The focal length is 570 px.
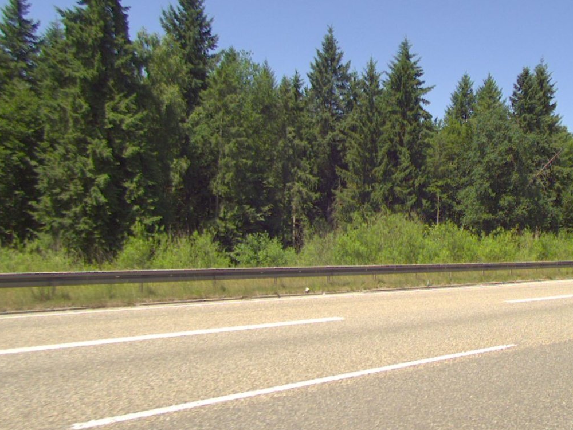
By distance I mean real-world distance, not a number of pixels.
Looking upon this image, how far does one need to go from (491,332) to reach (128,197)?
3907 cm

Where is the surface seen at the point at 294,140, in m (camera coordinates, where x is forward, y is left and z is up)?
(59.15, -0.92, 7.31)

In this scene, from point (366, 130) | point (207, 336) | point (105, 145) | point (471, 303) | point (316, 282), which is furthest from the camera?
point (366, 130)

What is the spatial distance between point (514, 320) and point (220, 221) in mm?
42795

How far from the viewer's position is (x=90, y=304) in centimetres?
1330

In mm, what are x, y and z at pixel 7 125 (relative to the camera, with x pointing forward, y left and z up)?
(54768, 24674, 7623)

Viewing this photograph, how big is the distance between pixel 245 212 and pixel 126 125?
42.4 ft

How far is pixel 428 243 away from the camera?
26292mm

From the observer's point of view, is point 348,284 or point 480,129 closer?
point 348,284

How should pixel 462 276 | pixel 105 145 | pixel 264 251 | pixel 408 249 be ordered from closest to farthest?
pixel 462 276
pixel 408 249
pixel 264 251
pixel 105 145

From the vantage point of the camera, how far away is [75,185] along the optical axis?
43822 millimetres

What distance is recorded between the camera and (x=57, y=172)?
45.3 meters

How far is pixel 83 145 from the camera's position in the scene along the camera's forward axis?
45.0 meters

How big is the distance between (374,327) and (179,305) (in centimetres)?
586

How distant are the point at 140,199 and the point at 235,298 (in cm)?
3184

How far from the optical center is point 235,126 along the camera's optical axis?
53.8 m

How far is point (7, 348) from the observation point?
27.5 ft

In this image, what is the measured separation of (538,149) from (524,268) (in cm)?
5347

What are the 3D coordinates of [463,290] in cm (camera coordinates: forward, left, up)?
(1833, -591, -242)

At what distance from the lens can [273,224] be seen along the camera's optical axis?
56097 mm

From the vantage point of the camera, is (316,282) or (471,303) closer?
(471,303)

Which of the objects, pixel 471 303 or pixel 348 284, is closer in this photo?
pixel 471 303

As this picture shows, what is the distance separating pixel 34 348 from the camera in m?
8.28
